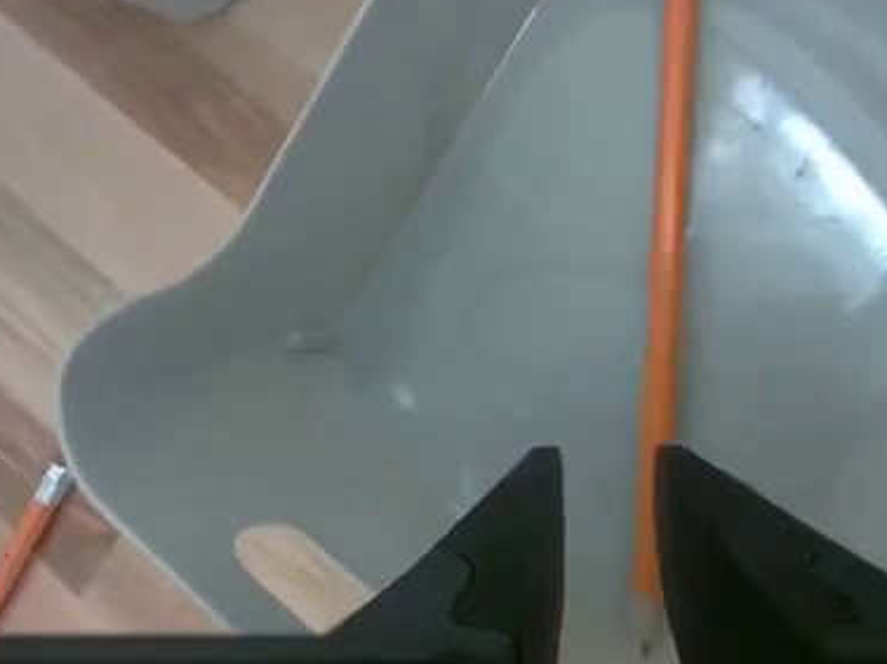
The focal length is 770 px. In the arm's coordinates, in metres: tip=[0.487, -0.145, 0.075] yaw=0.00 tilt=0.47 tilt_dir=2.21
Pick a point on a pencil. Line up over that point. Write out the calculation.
Pencil: at (681, 5)
Where the gripper would land: (673, 421)
Offset right in the image ≈ 0.002 m
Offset up in the image ≈ 0.098 m
Image right, in the arm's axes = (cos(yaw), sin(yaw)) = (cos(0.00), sin(0.00)) = (1.000, 0.000)
Image up, in the arm's axes = (-sin(yaw), cos(yaw)) = (0.000, 1.000)
Move = offset right * image right + offset up * image up = 0.002 * (1.000, 0.000) + 0.098 * (0.000, 1.000) = (0.002, 0.098) m
Goal = tip + move = (0.487, -0.145) + (0.002, 0.098) = (0.489, -0.047) m
Distance to move = sqrt(0.002^2 + 0.098^2) = 0.098 m
Lined up before the move (within 0.02 m)? 0.098 >= 0.02, so no
